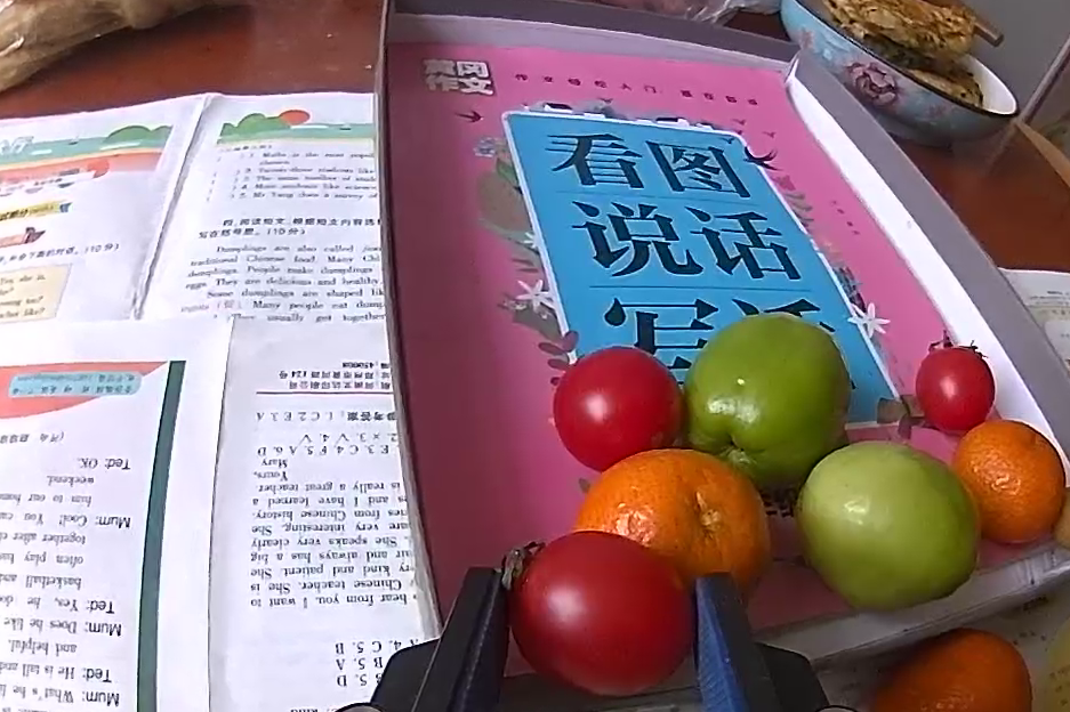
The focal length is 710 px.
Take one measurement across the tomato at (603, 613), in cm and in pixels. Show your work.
Real span ≈ 2.6 cm
Edges: (577, 686), (630, 540)
Apparent span = √((630 - 577)² + (686 - 540)²) = 155 px
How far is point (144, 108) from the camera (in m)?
0.24
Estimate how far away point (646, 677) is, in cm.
11.0
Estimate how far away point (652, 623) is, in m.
0.11
